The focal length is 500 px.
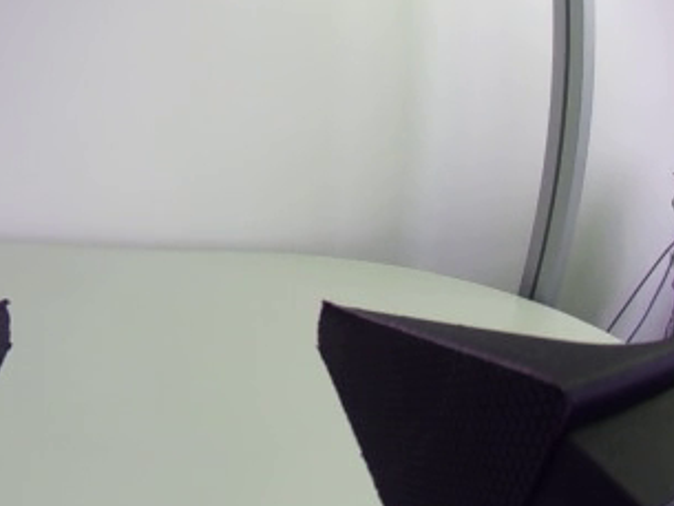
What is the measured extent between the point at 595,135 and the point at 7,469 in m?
1.148

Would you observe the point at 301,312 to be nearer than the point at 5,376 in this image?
No

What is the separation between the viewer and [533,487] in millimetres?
56

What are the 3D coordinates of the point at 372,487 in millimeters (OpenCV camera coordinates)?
(37, 172, 349)

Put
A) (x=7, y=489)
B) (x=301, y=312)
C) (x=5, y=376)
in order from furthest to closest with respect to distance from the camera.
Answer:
(x=301, y=312) → (x=5, y=376) → (x=7, y=489)

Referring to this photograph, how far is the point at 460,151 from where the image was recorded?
34.81 inches

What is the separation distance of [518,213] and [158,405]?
798mm

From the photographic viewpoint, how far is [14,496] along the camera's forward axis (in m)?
0.259

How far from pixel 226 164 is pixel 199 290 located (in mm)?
228

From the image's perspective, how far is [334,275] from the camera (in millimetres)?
751

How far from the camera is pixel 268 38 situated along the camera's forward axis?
715mm

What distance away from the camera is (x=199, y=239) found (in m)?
0.795

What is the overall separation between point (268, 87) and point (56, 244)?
0.424 metres

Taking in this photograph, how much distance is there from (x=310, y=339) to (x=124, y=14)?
0.531 meters

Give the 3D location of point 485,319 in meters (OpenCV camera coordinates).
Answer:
(0.203, 0.090, 0.656)

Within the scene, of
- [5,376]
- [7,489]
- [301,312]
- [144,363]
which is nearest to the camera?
[7,489]

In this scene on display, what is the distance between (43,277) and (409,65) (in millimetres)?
659

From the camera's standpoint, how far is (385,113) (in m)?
0.816

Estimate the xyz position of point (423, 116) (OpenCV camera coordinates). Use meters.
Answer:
(0.156, -0.225, 0.838)

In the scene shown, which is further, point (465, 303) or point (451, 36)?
point (451, 36)

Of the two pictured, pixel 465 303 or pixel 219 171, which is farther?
pixel 219 171

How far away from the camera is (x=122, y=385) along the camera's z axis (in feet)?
1.356

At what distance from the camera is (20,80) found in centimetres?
61.7
